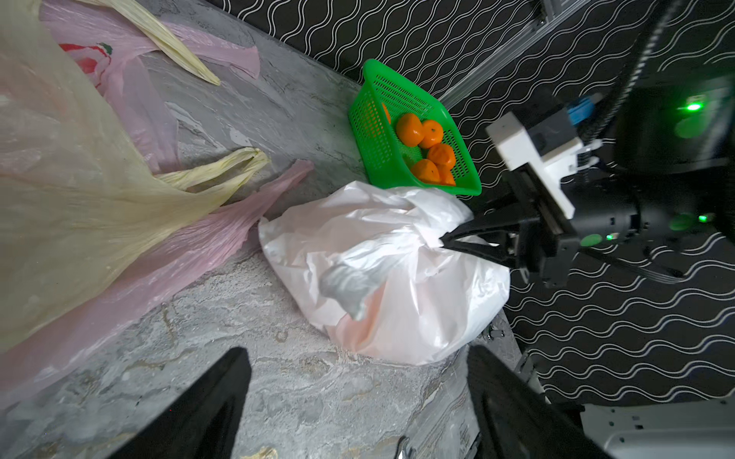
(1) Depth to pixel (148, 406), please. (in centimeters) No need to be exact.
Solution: around 19 centimeters
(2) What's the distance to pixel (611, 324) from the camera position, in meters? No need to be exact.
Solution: around 0.60 meters
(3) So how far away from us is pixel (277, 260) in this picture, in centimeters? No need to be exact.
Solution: around 25 centimeters
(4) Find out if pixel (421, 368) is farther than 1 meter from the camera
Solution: no
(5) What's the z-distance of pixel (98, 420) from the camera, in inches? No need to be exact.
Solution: around 7 inches
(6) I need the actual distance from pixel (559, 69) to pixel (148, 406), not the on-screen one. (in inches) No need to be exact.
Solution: around 38 inches
